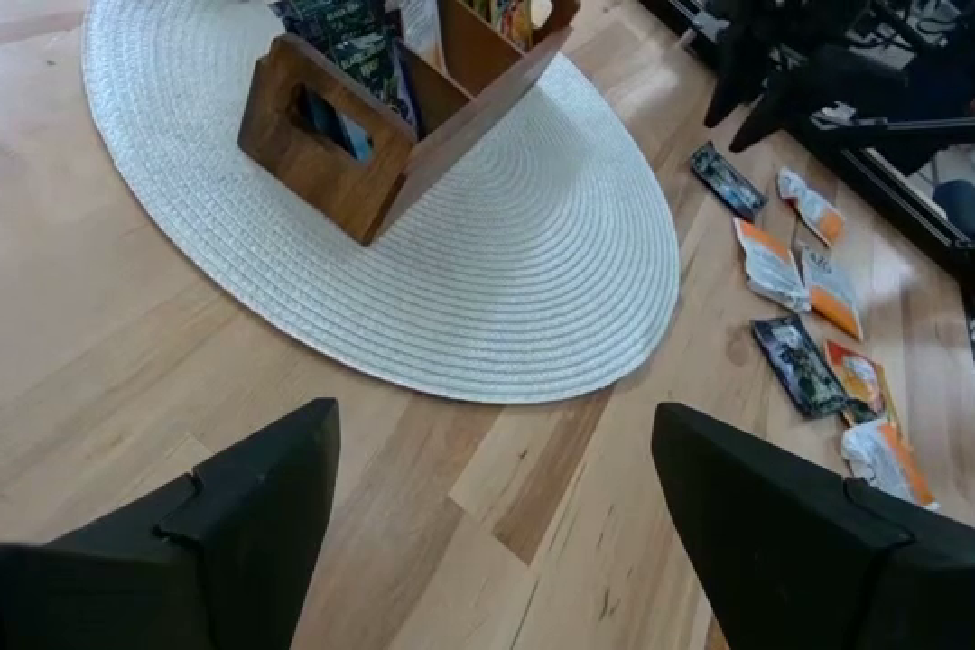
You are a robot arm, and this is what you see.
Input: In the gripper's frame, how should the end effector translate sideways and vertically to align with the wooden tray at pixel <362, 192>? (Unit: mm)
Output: 53 mm to the left; 24 mm up.
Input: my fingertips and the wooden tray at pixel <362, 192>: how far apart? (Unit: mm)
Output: ~184 mm.
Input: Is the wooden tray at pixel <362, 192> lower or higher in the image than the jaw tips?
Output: Higher.
